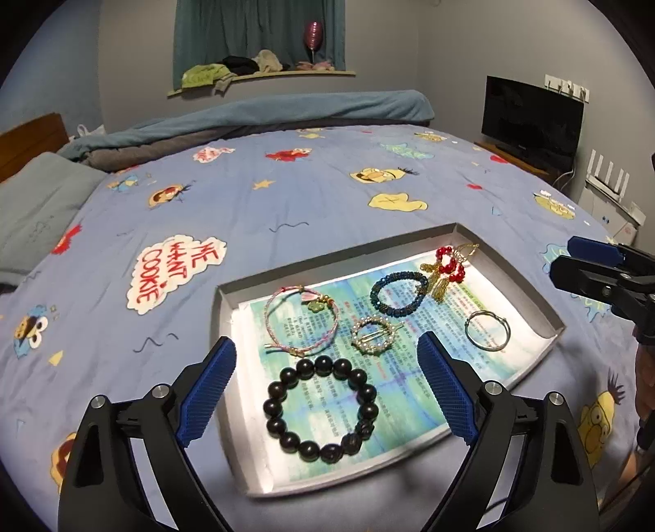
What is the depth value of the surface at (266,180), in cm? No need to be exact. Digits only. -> 50
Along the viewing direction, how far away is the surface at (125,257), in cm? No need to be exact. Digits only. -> 31
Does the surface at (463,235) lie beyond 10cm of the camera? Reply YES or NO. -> YES.
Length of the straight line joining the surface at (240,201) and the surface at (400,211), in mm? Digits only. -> 283
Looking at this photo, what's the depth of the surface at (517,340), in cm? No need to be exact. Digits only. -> 19
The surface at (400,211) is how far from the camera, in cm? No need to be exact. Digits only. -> 38
